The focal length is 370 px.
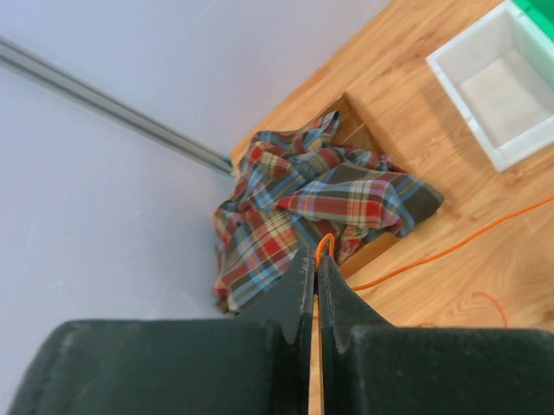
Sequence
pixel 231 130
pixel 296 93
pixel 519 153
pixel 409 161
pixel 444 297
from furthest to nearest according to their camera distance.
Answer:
pixel 231 130 > pixel 296 93 > pixel 409 161 > pixel 444 297 > pixel 519 153

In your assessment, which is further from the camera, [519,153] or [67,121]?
[67,121]

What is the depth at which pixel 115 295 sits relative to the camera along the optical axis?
0.490 metres

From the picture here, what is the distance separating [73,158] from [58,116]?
8.5cm

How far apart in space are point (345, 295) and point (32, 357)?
406 mm

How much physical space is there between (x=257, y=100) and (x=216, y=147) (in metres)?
0.145

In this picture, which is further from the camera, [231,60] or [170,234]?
[231,60]

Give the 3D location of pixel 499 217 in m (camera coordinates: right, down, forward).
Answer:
(0.280, 0.012, 0.440)

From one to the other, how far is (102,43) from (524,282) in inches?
27.43

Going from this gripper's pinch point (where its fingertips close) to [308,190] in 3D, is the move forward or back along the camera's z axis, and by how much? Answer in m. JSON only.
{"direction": "forward", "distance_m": 0.317}

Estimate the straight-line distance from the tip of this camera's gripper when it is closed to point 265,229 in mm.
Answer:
331

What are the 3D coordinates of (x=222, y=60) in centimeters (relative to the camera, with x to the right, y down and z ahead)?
(-9.8, -26.8, 69.5)

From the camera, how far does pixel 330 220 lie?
0.469 m

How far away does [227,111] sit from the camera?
0.783m

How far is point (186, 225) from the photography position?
0.669 meters

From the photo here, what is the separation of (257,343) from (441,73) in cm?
52.2

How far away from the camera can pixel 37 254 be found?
0.453 meters

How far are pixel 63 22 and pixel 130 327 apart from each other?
2.266ft

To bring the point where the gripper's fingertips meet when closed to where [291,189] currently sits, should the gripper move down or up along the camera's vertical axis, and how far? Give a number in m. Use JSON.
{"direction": "up", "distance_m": 0.043}

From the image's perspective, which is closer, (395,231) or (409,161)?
(395,231)

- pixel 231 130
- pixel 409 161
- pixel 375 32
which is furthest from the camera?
pixel 231 130

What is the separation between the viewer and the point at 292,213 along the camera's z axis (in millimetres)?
472

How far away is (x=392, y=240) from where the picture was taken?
0.515 meters

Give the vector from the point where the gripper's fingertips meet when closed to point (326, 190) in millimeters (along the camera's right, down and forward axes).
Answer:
(45, -41, 304)

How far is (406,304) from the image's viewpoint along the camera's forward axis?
19.21 inches

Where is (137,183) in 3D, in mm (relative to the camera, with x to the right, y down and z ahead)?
(-228, -39, 645)

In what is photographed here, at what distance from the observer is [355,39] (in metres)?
0.709
